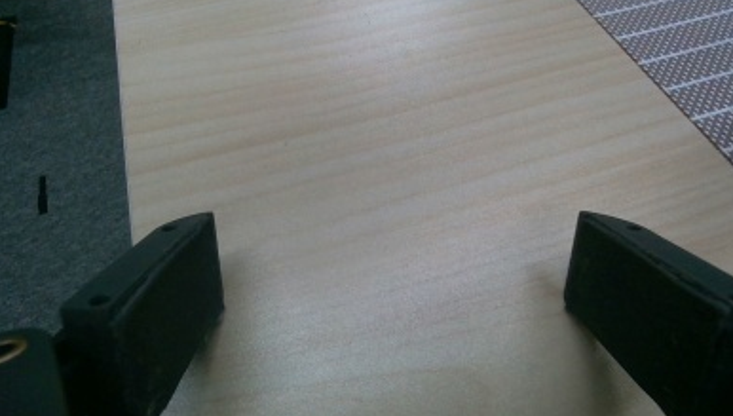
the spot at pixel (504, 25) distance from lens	14.9 cm
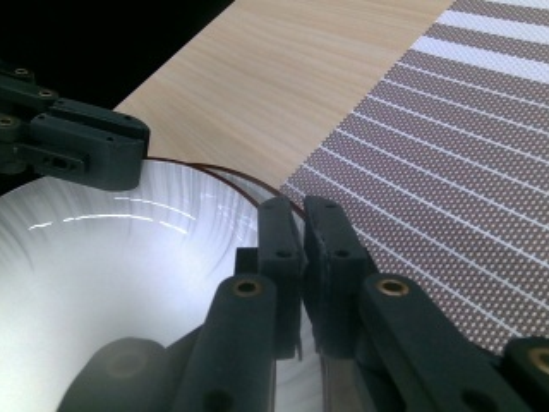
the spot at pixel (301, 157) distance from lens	19.0 cm
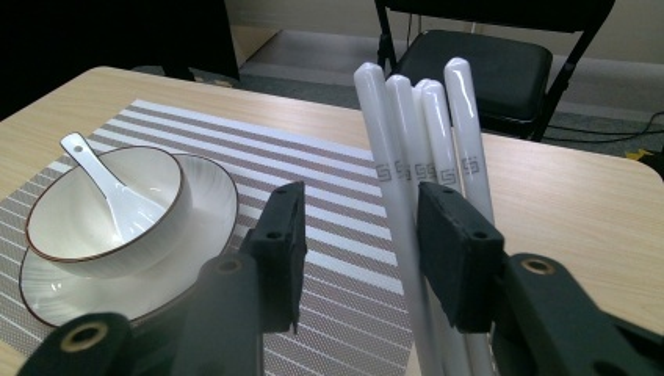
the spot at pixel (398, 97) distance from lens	9.4 cm
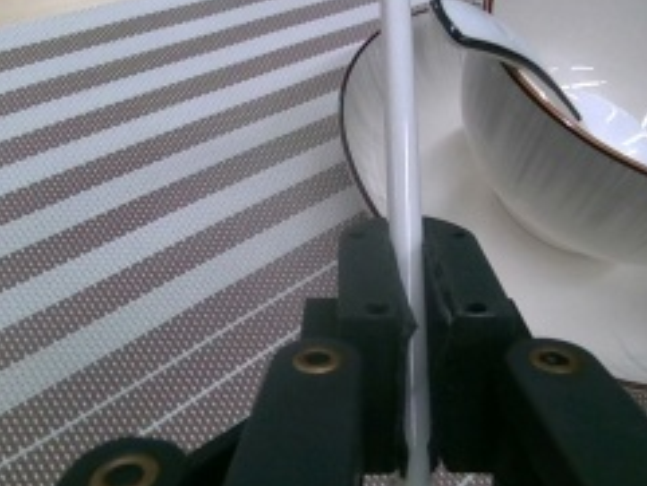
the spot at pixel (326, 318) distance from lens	8.7 cm
